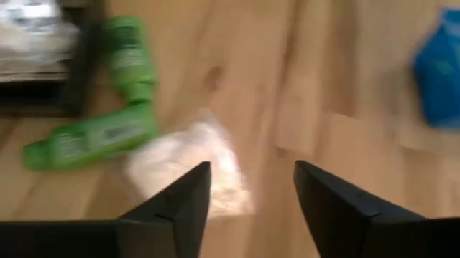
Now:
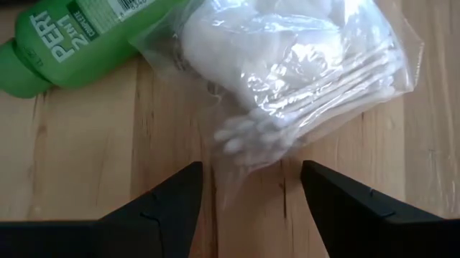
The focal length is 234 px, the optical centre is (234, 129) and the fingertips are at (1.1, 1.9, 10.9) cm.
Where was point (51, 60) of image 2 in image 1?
[60, 156]
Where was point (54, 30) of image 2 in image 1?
[68, 143]
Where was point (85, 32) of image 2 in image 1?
[83, 147]
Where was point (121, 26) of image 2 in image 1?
[102, 148]
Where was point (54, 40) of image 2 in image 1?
[66, 147]
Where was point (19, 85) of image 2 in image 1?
[35, 163]
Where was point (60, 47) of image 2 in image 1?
[68, 151]
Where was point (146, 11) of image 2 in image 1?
[117, 144]
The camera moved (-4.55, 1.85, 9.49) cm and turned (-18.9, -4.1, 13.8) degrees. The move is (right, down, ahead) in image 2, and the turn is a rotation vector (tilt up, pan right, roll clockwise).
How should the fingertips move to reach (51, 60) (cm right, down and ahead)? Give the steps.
In image 1: (60, 156)
Lens distortion: too large to triangulate
Depth by eye ≈ 9.2 cm
Right of the camera = (x − centre x) × depth ÷ focal length = (51 − 234) × 9.2 ÷ 234 = -7.2 cm
Down from the camera = (y − centre y) × depth ÷ focal length = (60 − 129) × 9.2 ÷ 234 = -2.7 cm
From the fingertips = (right, down, depth) − fingertips = (-7.2, -2.7, 9.2) − (1.1, 1.9, 10.9) = (-8.3, -4.6, -1.7) cm
Between the fingers? no
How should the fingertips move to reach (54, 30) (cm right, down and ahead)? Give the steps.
In image 1: (68, 143)
Lens distortion: small
Corrected for the turn = (68, 143) rotated by (18.9, 4.1, -13.8) degrees = (89, 103)
Disparity in y = 103 − 30 = 73 px
Pixels from centre = 103 − 129 = -26 px
Depth = (focal length × move down − pixels from centre × move ahead) ÷ disparity = (234 × 1.85 − (-26) × 9.49) ÷ 73 = (432.9 − (-246.74)) ÷ 73 = 679.64 ÷ 73 = 9.3 cm
Right of the camera = (x − centre x) × depth ÷ focal length = (54 − 234) × 9.3 ÷ 234 = -7.2 cm
Down from the camera = (y − centre y) × depth ÷ focal length = (30 − 129) × 9.3 ÷ 234 = -3.9 cm
From the fingertips = (right, down, depth) − fingertips = (-7.2, -3.9, 9.3) − (1.1, 1.9, 10.9) = (-8.3, -5.8, -1.6) cm
Between the fingers? no
